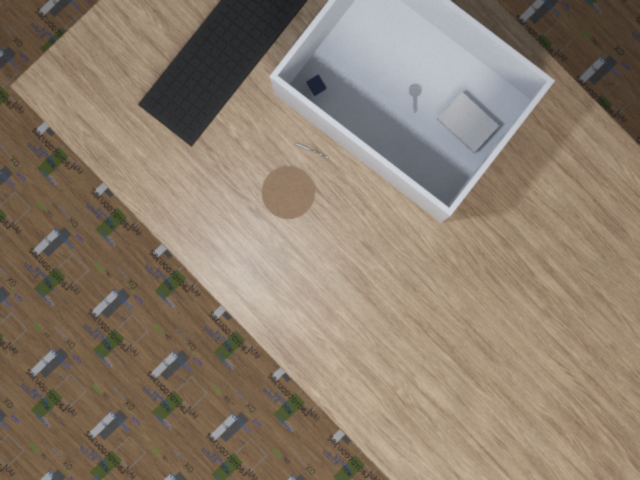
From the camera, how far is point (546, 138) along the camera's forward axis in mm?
2643

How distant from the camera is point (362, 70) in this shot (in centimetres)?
265.0

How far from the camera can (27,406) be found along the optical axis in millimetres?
3562

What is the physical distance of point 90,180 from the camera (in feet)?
11.760

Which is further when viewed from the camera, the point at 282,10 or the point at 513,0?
the point at 513,0

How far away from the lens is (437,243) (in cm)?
263.7

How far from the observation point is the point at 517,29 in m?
2.653

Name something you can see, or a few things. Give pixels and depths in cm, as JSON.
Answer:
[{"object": "box", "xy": [467, 122], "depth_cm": 262.1}, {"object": "coaster", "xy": [288, 192], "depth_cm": 264.1}]

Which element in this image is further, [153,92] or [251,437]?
[251,437]

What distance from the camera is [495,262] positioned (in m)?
2.634

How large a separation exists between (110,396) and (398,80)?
52.87 inches

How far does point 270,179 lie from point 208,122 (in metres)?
0.160

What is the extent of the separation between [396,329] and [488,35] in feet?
1.918

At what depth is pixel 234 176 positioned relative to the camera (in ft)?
8.687

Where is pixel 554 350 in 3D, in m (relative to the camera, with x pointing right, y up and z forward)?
(0.444, -0.209, 2.626)

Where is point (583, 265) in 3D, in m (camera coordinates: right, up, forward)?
(0.500, -0.048, 2.632)

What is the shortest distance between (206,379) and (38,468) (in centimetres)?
48.7

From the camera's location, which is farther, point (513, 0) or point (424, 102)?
point (513, 0)
